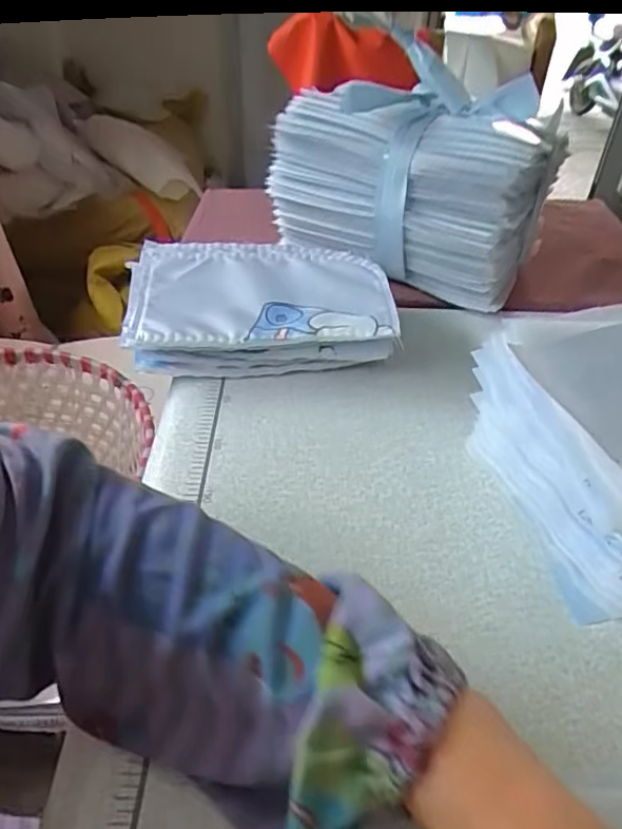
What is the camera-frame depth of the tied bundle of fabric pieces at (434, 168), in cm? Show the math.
Opposite edges: (275, 119), (539, 220)
Physical span parallel to the image plane: about 27.2 cm
Apparent span = sqrt((539 - 275)^2 + (220 - 119)^2) = 283 px
Focal length: about 620 px
Distance = focal length * physical span / apparent span = 620 * 27.2 / 283 = 59.6 cm
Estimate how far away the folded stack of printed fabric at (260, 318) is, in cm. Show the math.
Opposite edges: (125, 309), (398, 313)
Physical span parallel to the image plane: about 23.6 cm
Apparent span = sqrt((398 - 125)^2 + (313 - 309)^2) = 273 px
Distance = focal length * physical span / apparent span = 620 * 23.6 / 273 = 53.6 cm
